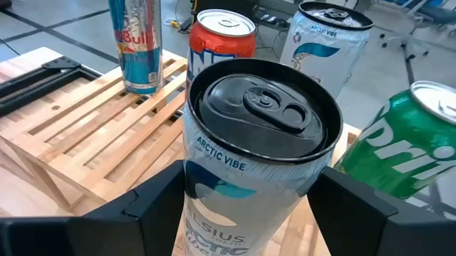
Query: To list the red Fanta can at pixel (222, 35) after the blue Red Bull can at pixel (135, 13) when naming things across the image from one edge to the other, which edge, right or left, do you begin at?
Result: Left
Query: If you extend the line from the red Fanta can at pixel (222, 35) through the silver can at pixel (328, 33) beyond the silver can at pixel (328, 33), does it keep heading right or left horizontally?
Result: Right
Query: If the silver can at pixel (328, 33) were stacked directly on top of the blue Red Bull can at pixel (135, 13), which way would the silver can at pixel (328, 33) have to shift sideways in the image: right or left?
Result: Left
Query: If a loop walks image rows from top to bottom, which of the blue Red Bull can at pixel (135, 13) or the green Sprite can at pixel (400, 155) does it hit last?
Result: The green Sprite can
